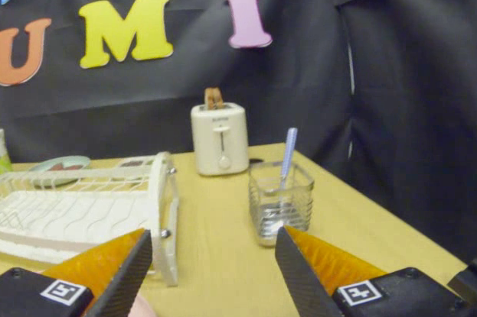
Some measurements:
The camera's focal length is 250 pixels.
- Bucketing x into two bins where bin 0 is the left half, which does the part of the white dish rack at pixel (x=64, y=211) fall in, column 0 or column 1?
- column 0
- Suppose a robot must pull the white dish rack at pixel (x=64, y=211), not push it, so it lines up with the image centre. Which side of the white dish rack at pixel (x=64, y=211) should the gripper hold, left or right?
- right
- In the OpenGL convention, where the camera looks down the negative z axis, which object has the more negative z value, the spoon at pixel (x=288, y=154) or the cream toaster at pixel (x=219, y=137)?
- the cream toaster
